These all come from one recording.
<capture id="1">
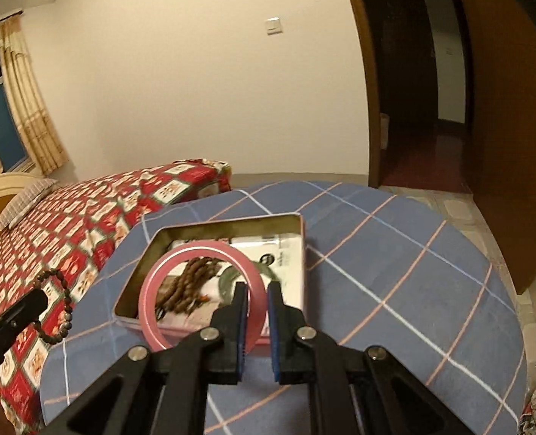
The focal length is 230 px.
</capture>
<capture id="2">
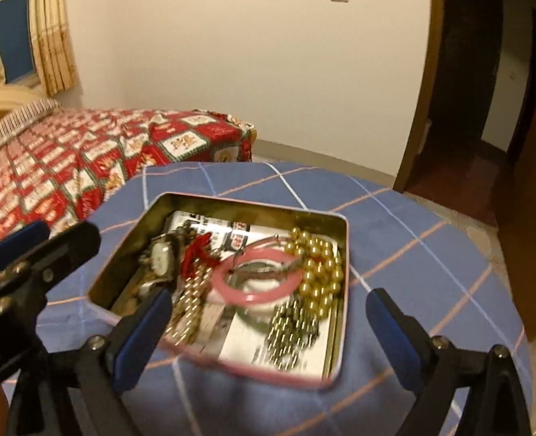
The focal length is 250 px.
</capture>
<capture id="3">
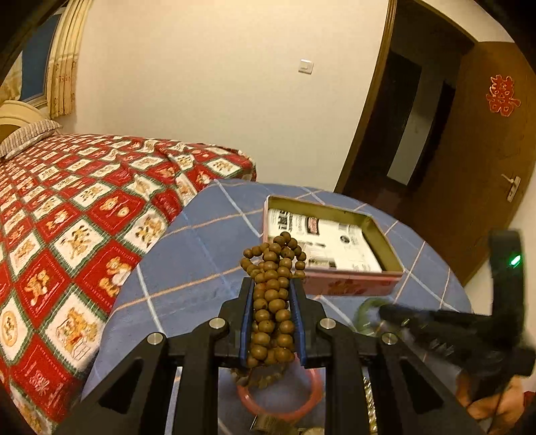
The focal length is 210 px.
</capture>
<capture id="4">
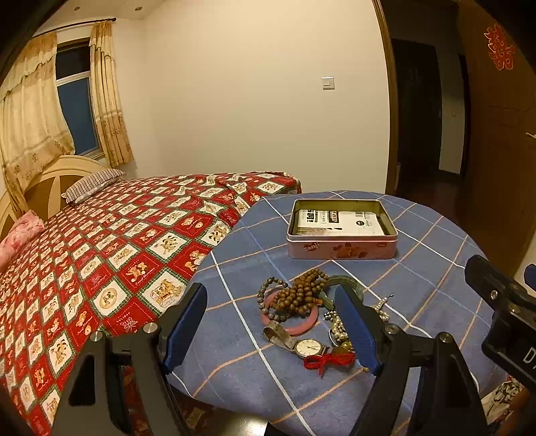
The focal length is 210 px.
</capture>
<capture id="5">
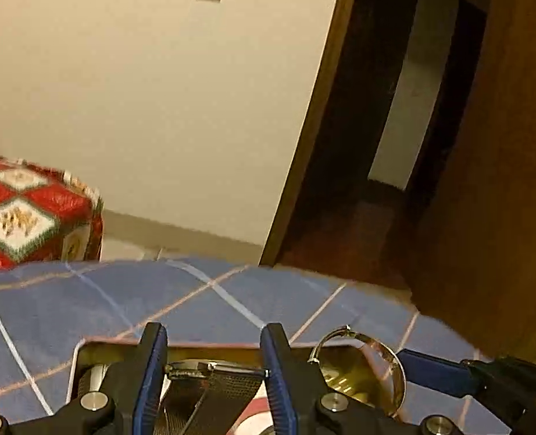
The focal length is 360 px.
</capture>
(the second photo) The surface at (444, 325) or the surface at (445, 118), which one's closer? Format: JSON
{"answer": "surface at (444, 325)"}
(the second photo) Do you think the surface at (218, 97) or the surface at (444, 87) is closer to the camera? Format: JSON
{"answer": "surface at (218, 97)"}
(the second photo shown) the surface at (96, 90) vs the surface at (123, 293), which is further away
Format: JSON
{"answer": "surface at (96, 90)"}
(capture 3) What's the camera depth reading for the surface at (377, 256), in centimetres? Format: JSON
{"answer_cm": 31.4}
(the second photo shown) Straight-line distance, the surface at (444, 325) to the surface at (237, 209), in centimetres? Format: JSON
{"answer_cm": 23.7}
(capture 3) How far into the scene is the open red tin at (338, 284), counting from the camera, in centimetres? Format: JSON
{"answer_cm": 23.4}
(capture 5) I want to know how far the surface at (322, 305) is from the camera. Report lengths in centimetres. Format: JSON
{"answer_cm": 34.9}
